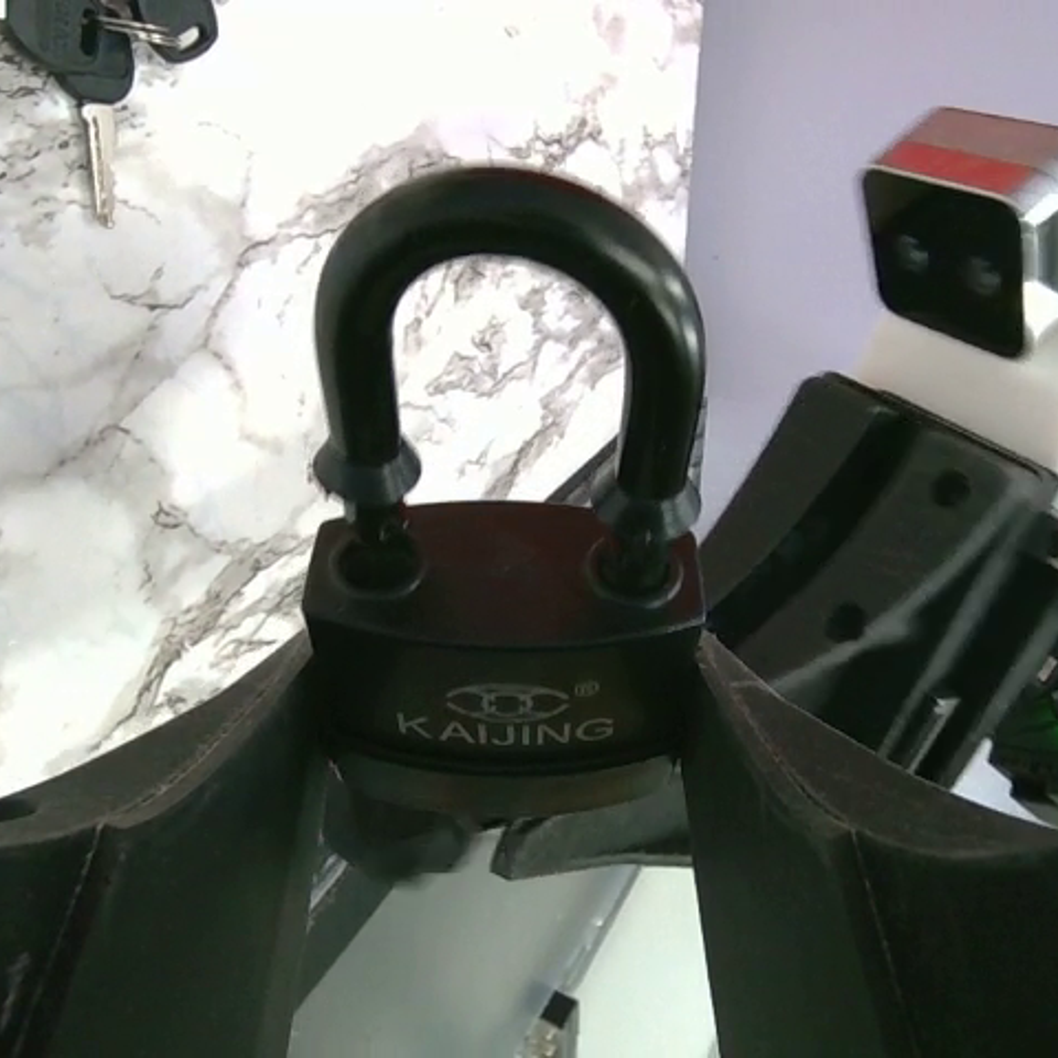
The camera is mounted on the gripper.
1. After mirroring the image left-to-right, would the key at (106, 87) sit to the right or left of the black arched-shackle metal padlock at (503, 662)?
Right.
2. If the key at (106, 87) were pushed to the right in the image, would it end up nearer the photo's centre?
Yes.
